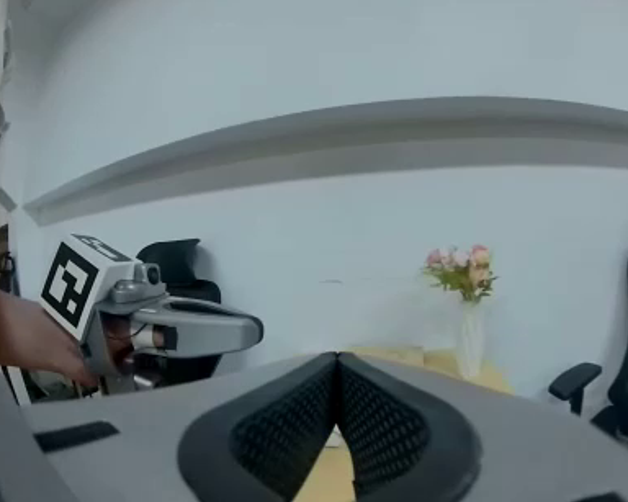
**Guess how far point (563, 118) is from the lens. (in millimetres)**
about 520 mm

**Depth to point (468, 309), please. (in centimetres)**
about 53.8 cm

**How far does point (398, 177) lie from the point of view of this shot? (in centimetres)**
about 73.0 cm

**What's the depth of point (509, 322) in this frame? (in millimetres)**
about 658 mm

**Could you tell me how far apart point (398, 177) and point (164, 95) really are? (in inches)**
about 35.9 in

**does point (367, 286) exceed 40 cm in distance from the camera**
yes

